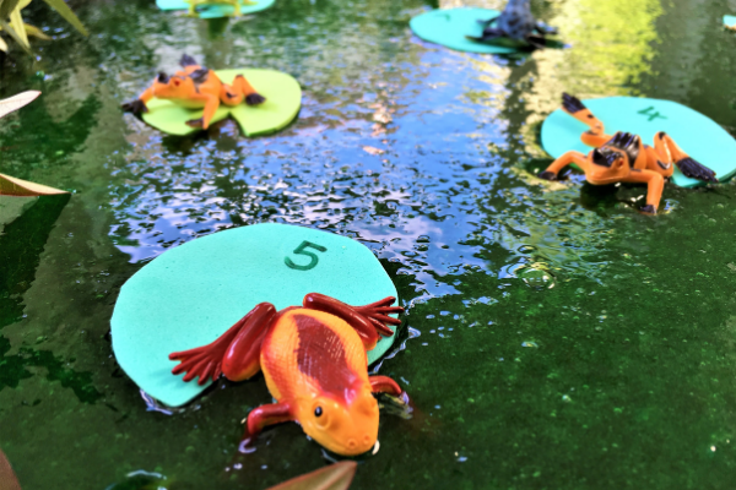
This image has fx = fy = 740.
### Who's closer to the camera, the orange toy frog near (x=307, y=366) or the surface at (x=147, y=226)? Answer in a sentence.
Comparing how far the orange toy frog near (x=307, y=366) and the surface at (x=147, y=226) are from the camera, the nearer is the orange toy frog near (x=307, y=366).

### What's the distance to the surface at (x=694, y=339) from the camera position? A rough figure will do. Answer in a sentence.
The camera is separated from the surface at (x=694, y=339) by 318 mm.

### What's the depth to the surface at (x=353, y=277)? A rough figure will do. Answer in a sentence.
The distance between the camera and the surface at (x=353, y=277) comes out to 344 mm.

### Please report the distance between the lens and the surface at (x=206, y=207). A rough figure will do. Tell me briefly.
The camera depth at the surface at (x=206, y=207) is 396 mm.

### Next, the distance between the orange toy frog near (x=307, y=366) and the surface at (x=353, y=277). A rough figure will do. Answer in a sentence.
The Euclidean distance from the orange toy frog near (x=307, y=366) to the surface at (x=353, y=277) measures 81 mm.

